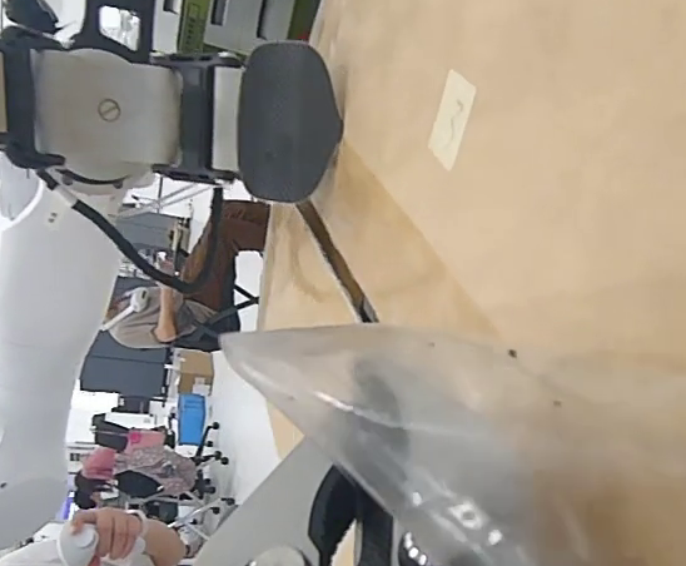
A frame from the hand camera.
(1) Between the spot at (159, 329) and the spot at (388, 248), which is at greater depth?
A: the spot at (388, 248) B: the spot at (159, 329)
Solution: B
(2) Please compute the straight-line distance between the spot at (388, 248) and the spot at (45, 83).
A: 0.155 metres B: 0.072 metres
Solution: A
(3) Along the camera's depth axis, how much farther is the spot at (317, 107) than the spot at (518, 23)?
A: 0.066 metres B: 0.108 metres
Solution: B
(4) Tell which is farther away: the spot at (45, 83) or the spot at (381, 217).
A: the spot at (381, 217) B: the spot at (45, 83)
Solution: B
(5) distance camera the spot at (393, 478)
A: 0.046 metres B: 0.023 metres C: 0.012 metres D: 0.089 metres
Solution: D
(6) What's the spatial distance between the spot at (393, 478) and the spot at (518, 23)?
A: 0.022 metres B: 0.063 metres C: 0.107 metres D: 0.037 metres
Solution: C
